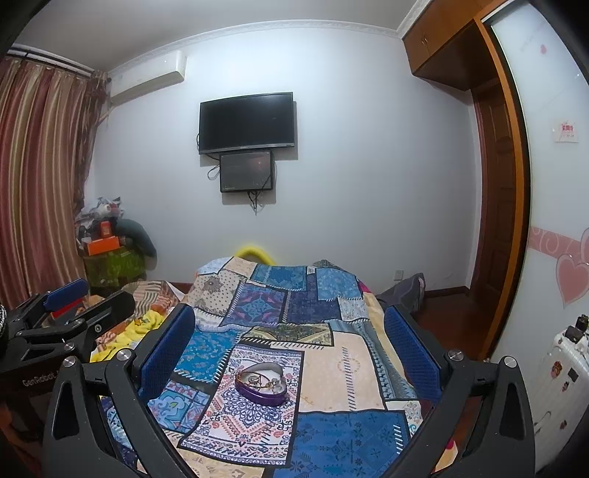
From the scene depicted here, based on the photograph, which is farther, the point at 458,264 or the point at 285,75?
the point at 458,264

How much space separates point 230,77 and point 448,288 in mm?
2742

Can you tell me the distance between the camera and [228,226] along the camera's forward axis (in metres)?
1.74

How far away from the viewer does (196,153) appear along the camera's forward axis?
5.316ft

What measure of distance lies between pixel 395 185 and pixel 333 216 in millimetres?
571

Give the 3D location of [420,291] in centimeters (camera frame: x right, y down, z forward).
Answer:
(101.9, 36.9, 149.8)

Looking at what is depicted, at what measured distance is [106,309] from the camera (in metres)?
0.10

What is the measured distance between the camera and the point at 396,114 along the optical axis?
4.809 ft

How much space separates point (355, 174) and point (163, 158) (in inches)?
61.88

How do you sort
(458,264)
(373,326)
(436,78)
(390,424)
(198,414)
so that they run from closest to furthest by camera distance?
1. (390,424)
2. (198,414)
3. (373,326)
4. (436,78)
5. (458,264)

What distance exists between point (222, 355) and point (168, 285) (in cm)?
87.3

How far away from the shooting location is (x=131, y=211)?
1.75 metres

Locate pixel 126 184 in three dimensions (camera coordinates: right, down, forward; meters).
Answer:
(-1.508, -0.548, 1.697)

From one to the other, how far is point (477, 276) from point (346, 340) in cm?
190.6

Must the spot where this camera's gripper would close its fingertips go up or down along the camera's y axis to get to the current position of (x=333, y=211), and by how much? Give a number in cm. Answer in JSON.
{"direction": "up", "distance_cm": 27.1}

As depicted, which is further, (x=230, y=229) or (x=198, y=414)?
(x=230, y=229)

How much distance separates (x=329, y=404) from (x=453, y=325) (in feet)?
5.37

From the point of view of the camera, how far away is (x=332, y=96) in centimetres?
147.1

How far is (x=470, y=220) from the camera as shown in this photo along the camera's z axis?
1.61 meters

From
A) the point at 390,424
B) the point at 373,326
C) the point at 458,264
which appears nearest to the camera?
the point at 390,424

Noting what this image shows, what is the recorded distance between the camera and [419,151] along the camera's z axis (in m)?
1.52

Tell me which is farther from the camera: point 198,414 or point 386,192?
point 386,192

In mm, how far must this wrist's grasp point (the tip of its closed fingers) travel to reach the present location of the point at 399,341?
67

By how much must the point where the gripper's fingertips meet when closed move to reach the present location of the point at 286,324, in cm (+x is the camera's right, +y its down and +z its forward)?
(-0.3, 23.2, 59.2)

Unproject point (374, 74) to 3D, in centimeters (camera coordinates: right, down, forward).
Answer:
(72.5, -139.4, 139.2)

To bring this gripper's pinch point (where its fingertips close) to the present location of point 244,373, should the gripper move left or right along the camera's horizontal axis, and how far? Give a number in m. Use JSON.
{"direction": "left", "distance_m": 0.085}

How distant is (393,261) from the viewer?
1.75 meters
